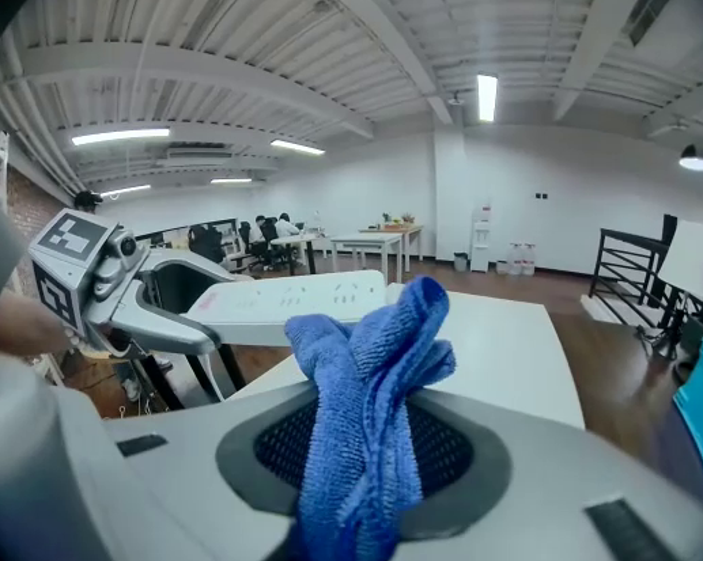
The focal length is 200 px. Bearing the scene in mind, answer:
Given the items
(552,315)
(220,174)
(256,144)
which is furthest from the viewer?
(220,174)

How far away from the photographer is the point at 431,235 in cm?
392.8

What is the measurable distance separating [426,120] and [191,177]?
613.9 centimetres

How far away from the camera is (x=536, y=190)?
2.525 meters

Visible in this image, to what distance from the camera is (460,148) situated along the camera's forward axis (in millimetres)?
2952

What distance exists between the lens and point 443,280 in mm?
3023

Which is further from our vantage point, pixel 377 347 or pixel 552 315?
pixel 552 315

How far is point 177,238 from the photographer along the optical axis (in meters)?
4.803

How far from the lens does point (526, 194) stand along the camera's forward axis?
2642 millimetres

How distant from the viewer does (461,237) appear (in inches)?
135.64

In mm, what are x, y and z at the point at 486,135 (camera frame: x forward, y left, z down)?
(2714, -2327, -2568)

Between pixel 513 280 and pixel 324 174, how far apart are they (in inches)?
185.20

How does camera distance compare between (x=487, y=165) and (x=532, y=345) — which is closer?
(x=532, y=345)

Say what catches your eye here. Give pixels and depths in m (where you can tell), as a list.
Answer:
- power strip (290, 299): 0.157 m
- cloth (367, 429)

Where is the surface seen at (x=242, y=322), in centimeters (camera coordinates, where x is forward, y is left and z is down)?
(15.0, 8.5, 3.3)

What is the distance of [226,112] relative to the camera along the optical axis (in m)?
2.479

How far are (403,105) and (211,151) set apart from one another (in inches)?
162.41

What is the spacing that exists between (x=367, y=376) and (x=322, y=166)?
5.560 metres
